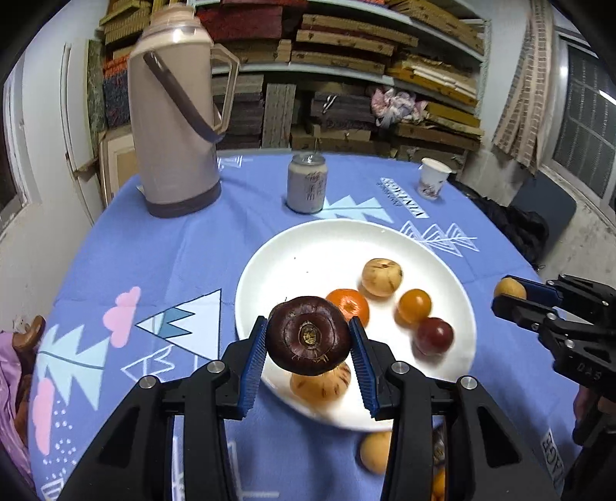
<question>Pixel (164, 86) or pixel (462, 93): which one is farther away from the camera?</question>
<answer>Pixel (462, 93)</answer>
<question>the depth at pixel (477, 97)?</question>
<answer>1.068 m</answer>
<question>What's the depth of pixel (374, 326) in this frame?</question>
<answer>0.236 m</answer>
